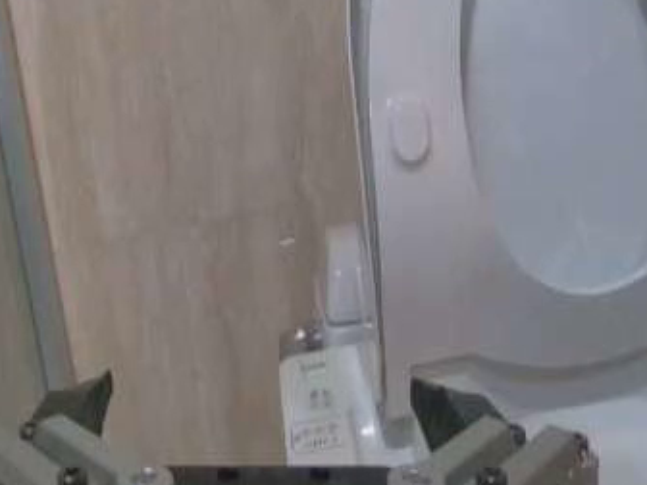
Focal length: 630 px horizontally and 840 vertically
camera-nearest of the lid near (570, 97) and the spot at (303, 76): The lid near (570, 97)
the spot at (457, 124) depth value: 21.4 inches
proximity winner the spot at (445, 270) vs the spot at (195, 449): The spot at (445, 270)
